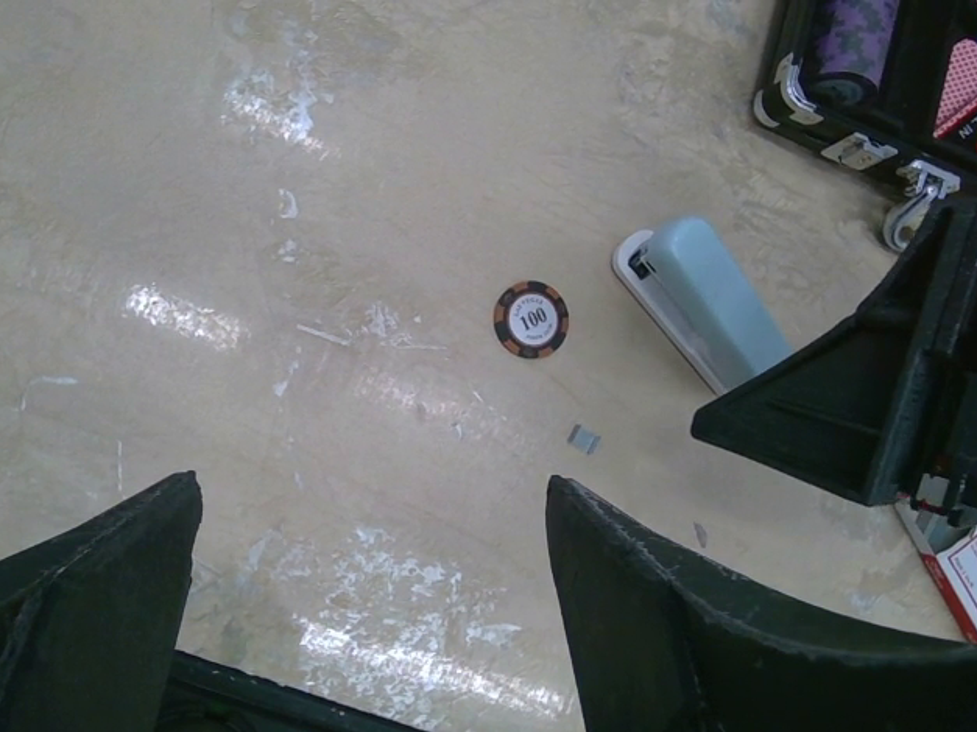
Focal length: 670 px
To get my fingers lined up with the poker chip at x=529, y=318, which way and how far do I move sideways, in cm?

Something like 6.9 cm to the right.

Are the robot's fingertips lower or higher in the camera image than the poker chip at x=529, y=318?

In the camera image, the robot's fingertips appear lower than the poker chip at x=529, y=318.

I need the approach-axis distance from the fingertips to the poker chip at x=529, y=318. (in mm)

I'd say 170 mm.

